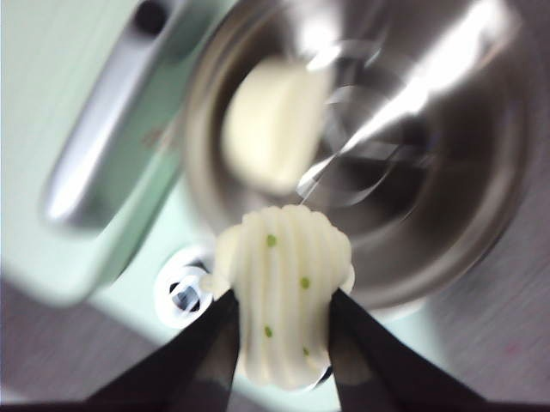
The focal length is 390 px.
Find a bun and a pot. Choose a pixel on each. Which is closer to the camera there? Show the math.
Bun: pixel (283, 291), depth ≈ 11.1 cm
Pot: pixel (361, 154), depth ≈ 22.3 cm
Depths: 11.1 < 22.3
Closer: bun
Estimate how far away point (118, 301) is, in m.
0.271
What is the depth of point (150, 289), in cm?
26.8
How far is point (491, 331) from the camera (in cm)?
30.9
